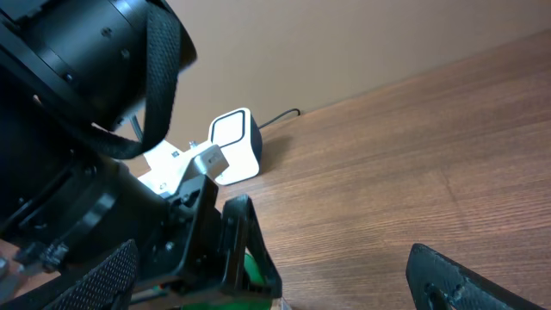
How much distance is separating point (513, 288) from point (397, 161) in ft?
0.609

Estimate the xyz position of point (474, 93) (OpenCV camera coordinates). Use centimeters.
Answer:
(30.1, -9.0, 41.2)

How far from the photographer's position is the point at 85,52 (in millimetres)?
105

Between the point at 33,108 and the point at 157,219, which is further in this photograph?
the point at 157,219

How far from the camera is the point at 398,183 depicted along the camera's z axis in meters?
0.332

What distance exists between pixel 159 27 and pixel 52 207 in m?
0.087

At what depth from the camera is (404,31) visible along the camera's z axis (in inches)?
20.06

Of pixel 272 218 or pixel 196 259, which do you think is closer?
pixel 196 259

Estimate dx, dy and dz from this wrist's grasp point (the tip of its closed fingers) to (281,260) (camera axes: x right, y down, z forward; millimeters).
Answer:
(9, 84, 217)

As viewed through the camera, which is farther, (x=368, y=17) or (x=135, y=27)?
(x=368, y=17)

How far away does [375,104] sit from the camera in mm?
514

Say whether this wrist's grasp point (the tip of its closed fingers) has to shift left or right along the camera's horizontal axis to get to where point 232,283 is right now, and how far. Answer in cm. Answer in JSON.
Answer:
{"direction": "left", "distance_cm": 1.9}

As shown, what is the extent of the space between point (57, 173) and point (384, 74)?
56.4cm

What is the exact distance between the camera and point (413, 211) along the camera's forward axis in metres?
0.290

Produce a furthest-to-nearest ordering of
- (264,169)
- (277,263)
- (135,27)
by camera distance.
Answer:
1. (264,169)
2. (277,263)
3. (135,27)

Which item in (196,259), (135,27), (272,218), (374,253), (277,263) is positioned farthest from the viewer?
(272,218)

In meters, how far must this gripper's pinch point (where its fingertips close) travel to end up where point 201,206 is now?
0.069

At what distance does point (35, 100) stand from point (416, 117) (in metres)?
0.446

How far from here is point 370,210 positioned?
1.036 ft

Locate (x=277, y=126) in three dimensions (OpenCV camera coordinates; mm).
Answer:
(11, -62, 624)

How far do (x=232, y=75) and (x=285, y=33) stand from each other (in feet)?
0.463

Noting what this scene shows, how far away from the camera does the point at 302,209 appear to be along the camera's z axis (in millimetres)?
366

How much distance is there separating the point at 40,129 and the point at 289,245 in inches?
10.50

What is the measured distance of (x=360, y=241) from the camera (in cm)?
28.9

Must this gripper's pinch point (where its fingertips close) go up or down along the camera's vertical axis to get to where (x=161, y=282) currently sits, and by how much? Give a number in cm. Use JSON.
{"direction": "down", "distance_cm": 2.4}

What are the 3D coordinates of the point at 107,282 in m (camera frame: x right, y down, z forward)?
(-0.047, 0.036, 0.078)

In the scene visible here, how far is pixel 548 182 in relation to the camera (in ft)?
0.828
